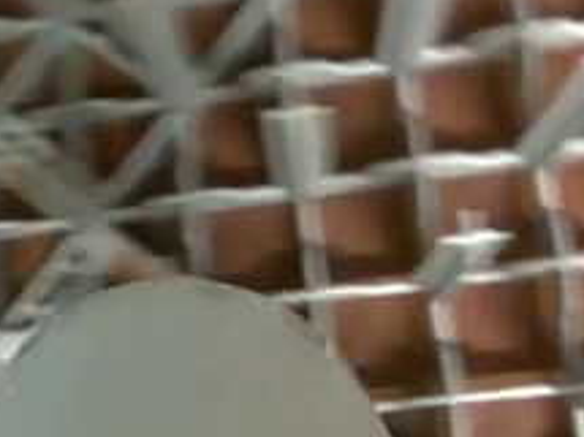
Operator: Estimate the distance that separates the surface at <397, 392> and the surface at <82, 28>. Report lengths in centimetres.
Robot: 16.7 cm
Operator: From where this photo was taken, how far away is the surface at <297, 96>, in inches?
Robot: 12.2 in
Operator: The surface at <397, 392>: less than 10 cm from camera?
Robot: Nope
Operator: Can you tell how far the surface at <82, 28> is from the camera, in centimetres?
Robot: 31.5 cm
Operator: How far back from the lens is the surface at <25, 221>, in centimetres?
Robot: 30.1 cm
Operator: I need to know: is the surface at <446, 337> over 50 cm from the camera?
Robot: Nope
